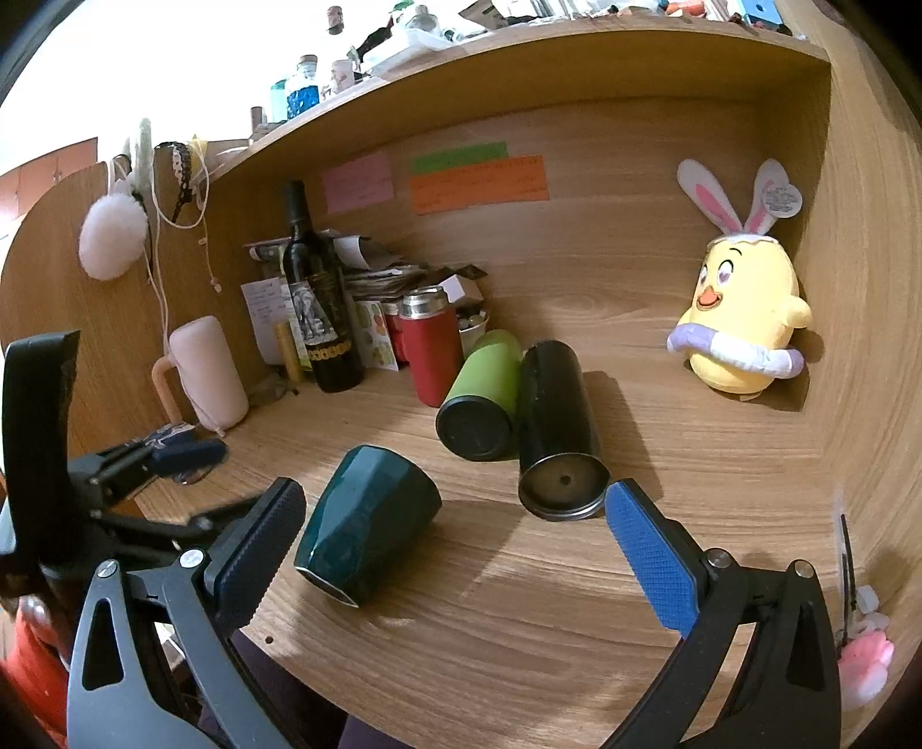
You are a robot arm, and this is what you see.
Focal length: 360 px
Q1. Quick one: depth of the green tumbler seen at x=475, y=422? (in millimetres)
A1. 291

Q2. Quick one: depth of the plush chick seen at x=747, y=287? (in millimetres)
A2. 247

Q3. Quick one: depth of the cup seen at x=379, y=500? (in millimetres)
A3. 196

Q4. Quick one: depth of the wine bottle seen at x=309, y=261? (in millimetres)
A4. 412

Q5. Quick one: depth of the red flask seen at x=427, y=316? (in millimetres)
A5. 357

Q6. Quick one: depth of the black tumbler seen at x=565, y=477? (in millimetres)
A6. 224

